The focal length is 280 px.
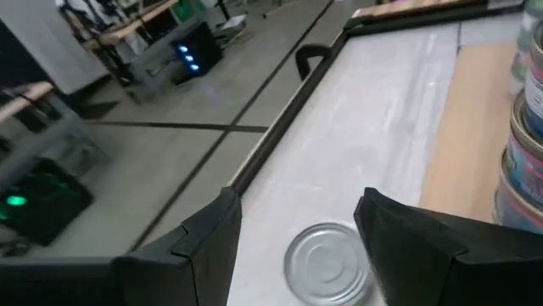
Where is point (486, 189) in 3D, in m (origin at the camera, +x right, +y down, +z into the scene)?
(0.206, 0.033, 0.264)

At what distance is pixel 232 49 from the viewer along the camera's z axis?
162.74 inches

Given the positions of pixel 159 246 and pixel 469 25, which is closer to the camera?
pixel 159 246

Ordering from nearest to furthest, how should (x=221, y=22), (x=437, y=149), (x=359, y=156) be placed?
(x=437, y=149)
(x=359, y=156)
(x=221, y=22)

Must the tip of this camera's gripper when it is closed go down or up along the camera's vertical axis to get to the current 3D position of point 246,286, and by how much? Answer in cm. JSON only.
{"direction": "down", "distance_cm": 14.0}

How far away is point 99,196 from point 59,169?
1.232 feet

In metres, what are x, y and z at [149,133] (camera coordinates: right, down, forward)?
(-1.370, -0.253, 3.012)

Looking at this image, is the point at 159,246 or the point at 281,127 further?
the point at 281,127

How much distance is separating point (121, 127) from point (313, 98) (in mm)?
3521

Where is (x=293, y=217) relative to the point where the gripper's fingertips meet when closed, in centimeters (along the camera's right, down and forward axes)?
(1.6, 6.5, 27.1)

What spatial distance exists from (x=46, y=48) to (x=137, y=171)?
286.9 centimetres

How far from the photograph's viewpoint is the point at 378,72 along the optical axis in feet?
1.825

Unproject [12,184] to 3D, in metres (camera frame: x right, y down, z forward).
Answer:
(-1.921, 0.211, 1.994)

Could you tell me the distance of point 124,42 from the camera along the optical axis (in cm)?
335.9

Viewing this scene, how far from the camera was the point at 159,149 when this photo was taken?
2651mm

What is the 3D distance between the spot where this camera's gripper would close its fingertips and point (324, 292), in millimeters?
193

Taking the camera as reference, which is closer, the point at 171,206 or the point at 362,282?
the point at 362,282

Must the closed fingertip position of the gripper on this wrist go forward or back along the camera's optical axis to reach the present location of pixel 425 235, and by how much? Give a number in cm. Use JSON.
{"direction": "back", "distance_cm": 4.3}

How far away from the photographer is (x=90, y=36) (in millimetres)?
3476

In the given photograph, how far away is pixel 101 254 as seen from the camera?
1.832m

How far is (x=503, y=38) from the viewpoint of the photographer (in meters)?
0.486

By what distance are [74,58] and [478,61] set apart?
199.77 inches

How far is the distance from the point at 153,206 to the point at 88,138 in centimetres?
139.6

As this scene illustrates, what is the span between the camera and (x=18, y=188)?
2022 millimetres

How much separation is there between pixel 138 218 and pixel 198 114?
131.0cm

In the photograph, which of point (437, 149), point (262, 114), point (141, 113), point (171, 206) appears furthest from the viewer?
point (141, 113)

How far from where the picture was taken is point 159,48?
360.2 cm
